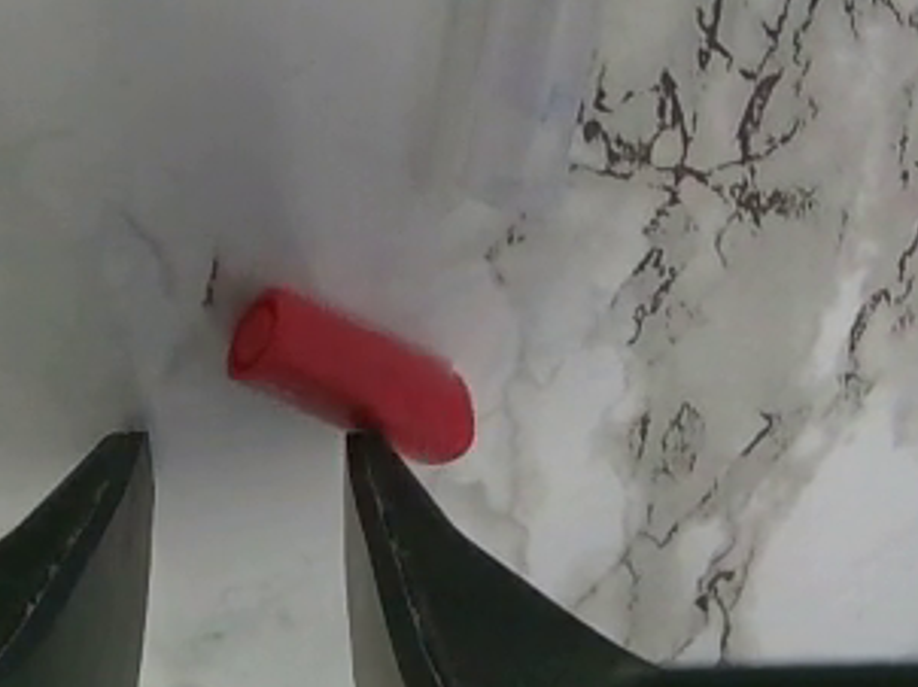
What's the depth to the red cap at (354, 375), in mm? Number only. 143
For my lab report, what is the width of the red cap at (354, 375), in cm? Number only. 1.3
